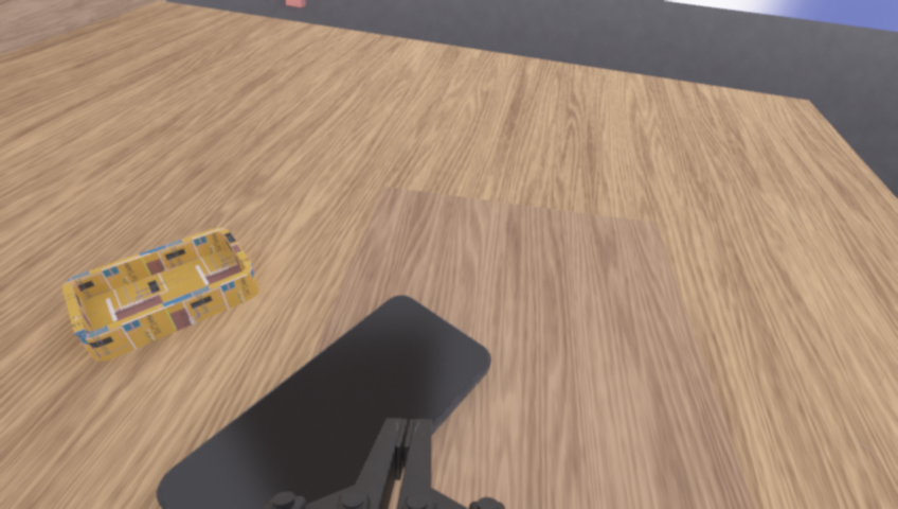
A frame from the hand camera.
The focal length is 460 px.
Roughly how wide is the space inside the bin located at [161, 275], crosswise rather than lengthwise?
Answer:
0.046 m
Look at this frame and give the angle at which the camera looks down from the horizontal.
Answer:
42°
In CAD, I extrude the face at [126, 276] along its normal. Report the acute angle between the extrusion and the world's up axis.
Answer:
90°
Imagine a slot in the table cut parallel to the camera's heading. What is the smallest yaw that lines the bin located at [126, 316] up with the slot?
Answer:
47°
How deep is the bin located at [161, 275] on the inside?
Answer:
0.016 m
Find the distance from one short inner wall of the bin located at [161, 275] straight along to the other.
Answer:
0.084 m
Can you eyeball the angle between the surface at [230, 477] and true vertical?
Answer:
90°
